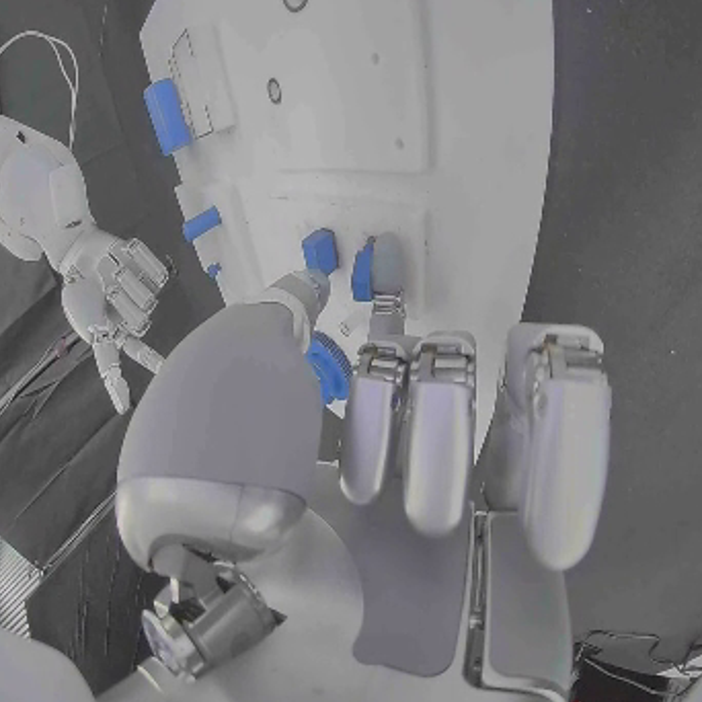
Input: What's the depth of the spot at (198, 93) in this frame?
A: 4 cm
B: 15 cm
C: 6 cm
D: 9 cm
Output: B: 15 cm
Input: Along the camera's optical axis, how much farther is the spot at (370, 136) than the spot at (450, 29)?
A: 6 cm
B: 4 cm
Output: B: 4 cm
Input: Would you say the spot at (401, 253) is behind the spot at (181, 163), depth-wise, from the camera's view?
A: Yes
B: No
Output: B: No
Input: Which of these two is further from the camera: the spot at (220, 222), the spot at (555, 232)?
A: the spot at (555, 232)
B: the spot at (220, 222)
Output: B: the spot at (220, 222)
